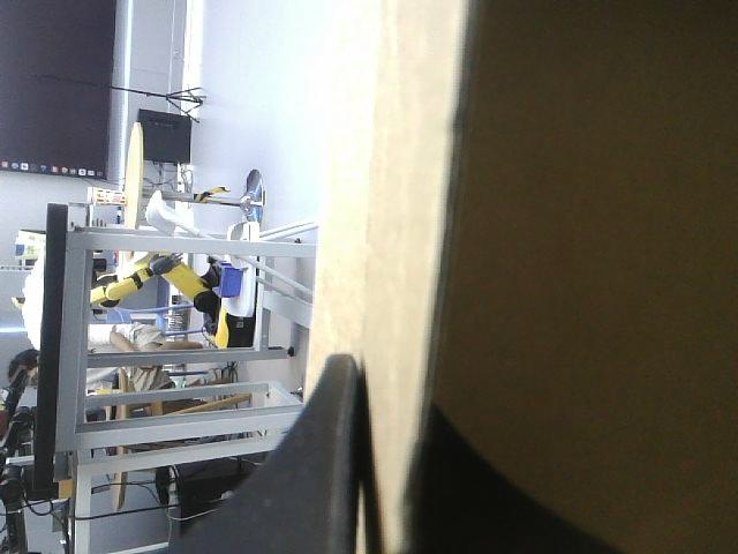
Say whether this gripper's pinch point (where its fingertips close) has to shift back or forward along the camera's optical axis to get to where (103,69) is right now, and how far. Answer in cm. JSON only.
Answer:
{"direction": "forward", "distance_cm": 404.8}

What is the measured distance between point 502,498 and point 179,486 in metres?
2.769

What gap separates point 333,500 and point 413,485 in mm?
11

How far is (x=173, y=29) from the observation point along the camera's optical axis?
4.309m

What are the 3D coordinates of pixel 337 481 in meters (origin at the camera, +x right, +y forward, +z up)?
(-0.003, 0.073, -0.030)

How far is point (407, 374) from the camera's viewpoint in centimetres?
9.8

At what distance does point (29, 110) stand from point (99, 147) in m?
0.488

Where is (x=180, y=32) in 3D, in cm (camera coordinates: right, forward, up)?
(-138.9, 434.5, 163.2)

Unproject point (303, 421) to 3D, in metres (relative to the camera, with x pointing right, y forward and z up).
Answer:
(-0.009, 0.090, -0.027)

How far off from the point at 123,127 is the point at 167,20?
0.876m

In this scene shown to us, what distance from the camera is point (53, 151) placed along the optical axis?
407.0 centimetres

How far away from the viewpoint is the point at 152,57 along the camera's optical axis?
4.265 meters

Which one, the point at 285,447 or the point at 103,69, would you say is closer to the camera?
the point at 285,447

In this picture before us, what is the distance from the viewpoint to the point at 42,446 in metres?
1.086

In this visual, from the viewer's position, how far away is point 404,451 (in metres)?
0.081

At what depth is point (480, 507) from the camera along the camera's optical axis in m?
0.066

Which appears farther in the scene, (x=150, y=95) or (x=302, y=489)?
(x=150, y=95)

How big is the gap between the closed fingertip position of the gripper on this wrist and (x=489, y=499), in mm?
54

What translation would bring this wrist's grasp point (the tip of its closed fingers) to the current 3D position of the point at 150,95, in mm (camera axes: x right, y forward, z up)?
(-1583, 4128, 1167)

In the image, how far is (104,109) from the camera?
4.191m

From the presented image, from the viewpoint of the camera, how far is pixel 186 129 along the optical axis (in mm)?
4184

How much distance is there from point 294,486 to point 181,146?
4371 millimetres
